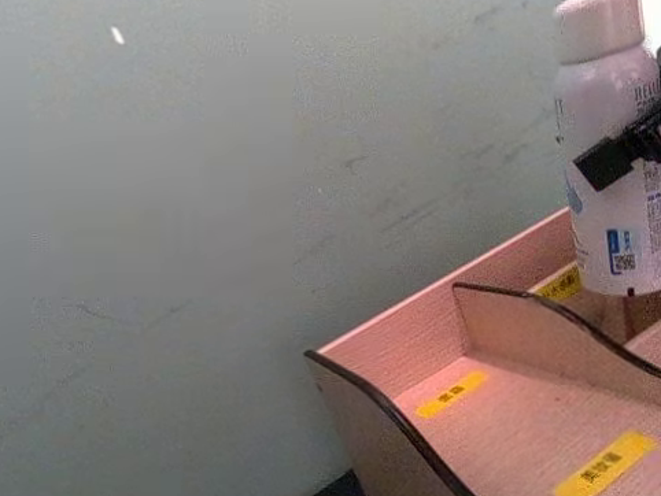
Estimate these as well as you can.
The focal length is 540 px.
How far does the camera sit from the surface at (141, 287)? 0.415 meters
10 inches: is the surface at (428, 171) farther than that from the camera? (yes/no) Yes
